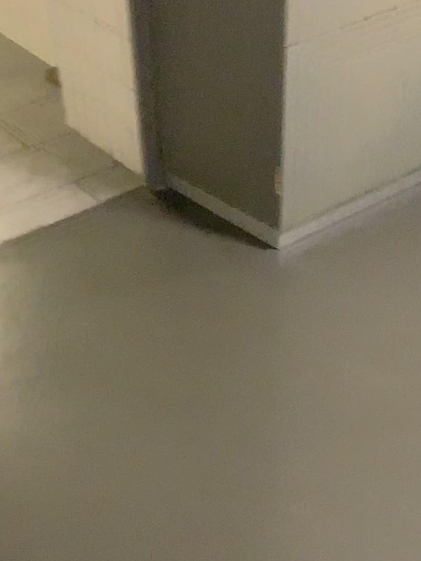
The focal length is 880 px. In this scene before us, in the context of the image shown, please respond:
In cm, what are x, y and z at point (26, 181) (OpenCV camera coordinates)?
(-58, -31, 273)

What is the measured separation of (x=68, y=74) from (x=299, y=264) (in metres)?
1.10

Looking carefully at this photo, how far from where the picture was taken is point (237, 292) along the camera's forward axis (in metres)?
2.26

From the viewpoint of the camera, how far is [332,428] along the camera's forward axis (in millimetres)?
1866

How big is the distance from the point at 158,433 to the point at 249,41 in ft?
3.12

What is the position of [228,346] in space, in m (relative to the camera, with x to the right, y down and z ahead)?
(0.04, 0.16, 2.09)

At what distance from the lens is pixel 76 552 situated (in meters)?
1.63

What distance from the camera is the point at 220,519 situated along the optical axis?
1.69m

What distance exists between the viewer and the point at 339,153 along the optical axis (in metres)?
2.37

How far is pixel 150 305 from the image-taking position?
2.23m

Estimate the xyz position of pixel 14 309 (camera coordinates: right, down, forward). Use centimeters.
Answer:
(-50, 7, 222)

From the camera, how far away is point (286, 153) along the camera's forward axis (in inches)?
87.5

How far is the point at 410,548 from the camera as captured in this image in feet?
5.33

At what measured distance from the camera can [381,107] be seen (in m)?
2.38
